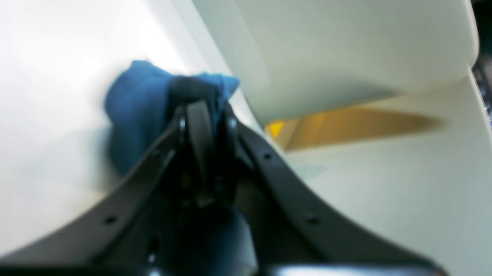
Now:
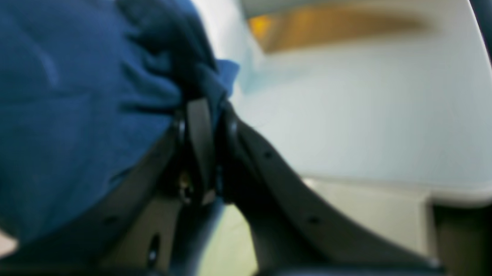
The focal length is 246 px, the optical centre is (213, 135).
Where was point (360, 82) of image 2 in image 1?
[375, 179]
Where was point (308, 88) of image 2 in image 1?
[326, 185]
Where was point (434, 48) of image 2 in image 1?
[445, 144]
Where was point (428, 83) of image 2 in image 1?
[444, 180]
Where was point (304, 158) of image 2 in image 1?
hidden
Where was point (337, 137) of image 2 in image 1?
hidden
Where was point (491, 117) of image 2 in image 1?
out of view
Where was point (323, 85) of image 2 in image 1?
[339, 182]
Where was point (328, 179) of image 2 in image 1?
out of view
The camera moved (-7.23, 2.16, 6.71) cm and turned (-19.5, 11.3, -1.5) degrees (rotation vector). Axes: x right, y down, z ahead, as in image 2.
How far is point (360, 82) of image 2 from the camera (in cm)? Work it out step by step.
Same point in image 1: (375, 179)
Lens distortion: small
Corrected for the turn = (375, 179) rotated by (19.5, -11.3, 1.5) degrees = (312, 97)
Parallax in x = 312 - 360 = -48 px
Pixels from centre = 312 - 213 = 99 px
Depth = (focal length · move right - pixels from centre · move ahead) / parallax = (246 · (-7.23) - 99 · 6.71) / (-48) = (-1778.58 - 664.29) / (-48) = -2442.87 / (-48) = 50.9 cm
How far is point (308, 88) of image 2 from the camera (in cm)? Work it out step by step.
Same point in image 1: (326, 185)
Lens distortion: small
Corrected for the turn = (326, 185) rotated by (19.5, -11.3, 1.5) degrees = (270, 102)
Parallax in x = 270 - 308 = -38 px
Pixels from centre = 270 - 213 = 57 px
Depth = (focal length · move right - pixels from centre · move ahead) / parallax = (246 · (-7.23) - 57 · 6.71) / (-38) = (-1778.58 - 382.47) / (-38) = -2161.05 / (-38) = 56.9 cm
